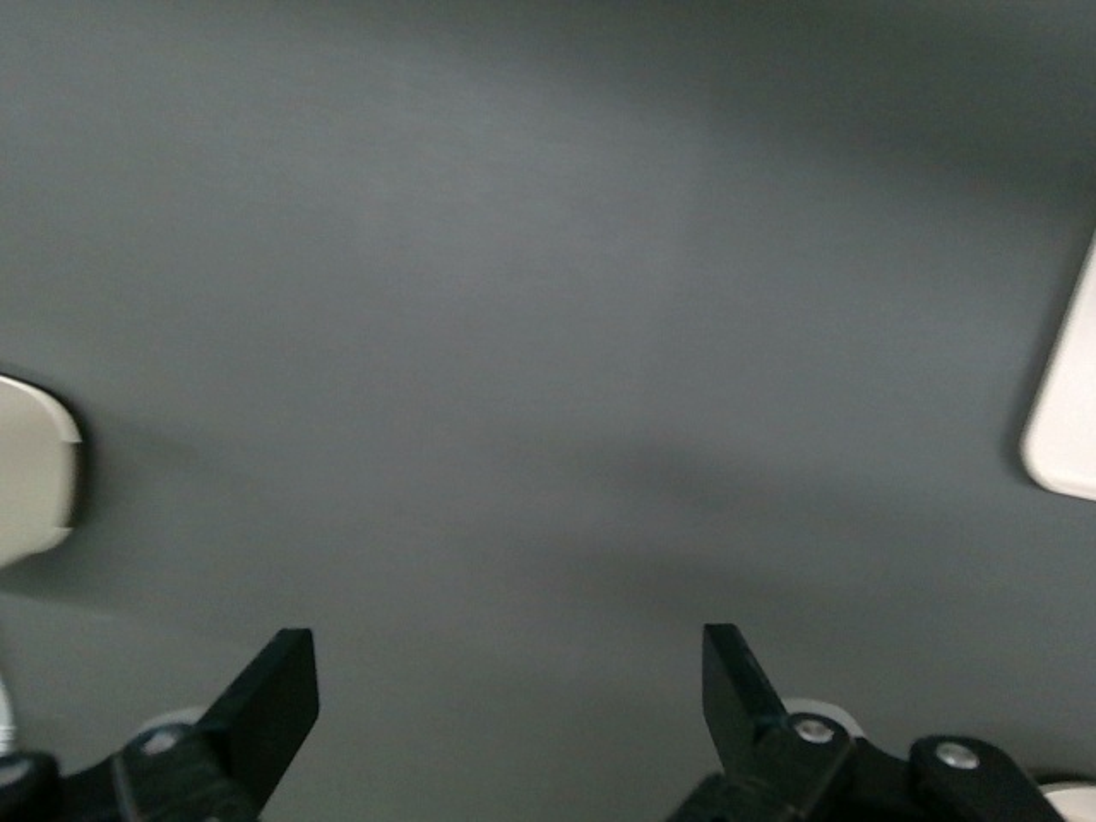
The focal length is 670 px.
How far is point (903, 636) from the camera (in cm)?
50.3
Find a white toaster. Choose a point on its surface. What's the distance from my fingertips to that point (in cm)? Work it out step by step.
Where the fingertips would meet: pixel (511, 669), depth ≈ 16.4 cm
White toaster: pixel (36, 471), depth ≈ 46.3 cm
Ahead = object depth - fingertip depth = 46.3 - 16.4 = 29.9 cm
Right of the fingertips ≈ -35.4 cm
Down from the fingertips ≈ -2.5 cm
Straight-line distance = √(ahead² + right² + down²) = √(29.9² + (-35.4)² + (-2.5)²) = 46.4 cm
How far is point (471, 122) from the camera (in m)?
0.449
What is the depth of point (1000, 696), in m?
0.508
